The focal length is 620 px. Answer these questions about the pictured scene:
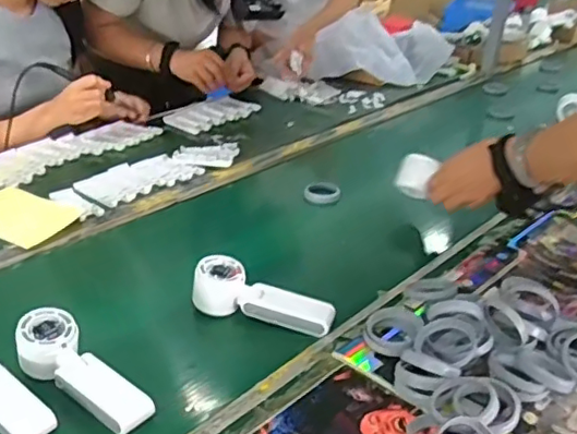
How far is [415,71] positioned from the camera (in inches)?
63.35

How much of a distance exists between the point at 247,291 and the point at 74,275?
0.630m

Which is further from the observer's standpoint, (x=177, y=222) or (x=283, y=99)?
(x=177, y=222)

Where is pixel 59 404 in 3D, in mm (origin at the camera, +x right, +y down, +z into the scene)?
(-223, 181, 574)

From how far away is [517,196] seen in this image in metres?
0.773

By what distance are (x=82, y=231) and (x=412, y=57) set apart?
1.031 m

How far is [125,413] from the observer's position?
541 millimetres

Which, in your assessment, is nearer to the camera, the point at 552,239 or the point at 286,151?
the point at 552,239

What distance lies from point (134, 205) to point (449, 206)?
0.468 meters

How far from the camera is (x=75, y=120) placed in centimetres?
114.4

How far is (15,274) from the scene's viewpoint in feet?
3.545

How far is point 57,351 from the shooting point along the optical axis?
587mm

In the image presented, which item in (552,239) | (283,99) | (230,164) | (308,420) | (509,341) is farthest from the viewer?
(283,99)

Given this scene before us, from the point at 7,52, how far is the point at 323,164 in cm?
95.0

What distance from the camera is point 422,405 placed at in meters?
0.572

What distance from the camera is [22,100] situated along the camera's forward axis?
119.8cm

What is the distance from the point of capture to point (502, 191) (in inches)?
31.47

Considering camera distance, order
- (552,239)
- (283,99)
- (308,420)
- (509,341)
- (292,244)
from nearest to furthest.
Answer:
1. (308,420)
2. (509,341)
3. (552,239)
4. (283,99)
5. (292,244)

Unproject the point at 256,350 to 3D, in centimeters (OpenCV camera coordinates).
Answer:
(-3.8, 15.9, 71.9)

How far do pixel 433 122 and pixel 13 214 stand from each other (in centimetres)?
122.3

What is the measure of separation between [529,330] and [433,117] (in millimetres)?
1199

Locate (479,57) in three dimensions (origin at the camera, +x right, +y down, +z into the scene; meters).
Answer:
(0.503, -0.415, 1.733)

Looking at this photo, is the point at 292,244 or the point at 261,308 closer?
the point at 261,308
